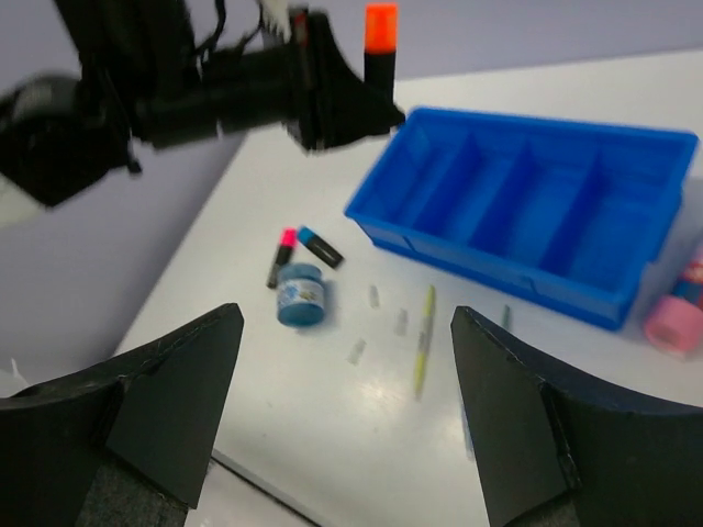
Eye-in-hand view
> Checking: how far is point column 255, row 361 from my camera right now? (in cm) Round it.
approximately 63 cm
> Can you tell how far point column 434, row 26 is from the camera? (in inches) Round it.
approximately 27 in
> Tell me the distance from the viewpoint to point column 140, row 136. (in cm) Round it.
approximately 29 cm
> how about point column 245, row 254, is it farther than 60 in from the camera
no
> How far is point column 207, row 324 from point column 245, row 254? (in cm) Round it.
approximately 66 cm
